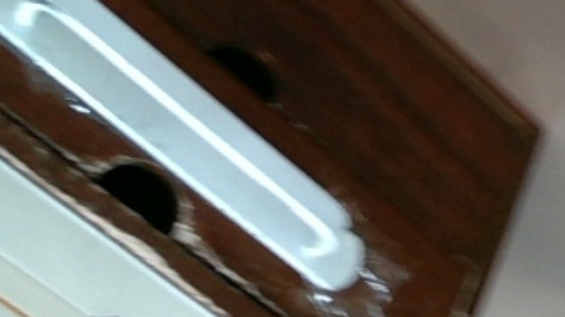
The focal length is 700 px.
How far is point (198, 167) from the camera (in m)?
0.314
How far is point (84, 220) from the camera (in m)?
0.286
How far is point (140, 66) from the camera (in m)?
0.294
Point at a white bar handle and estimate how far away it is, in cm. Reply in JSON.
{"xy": [55, 24], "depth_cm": 29.5}
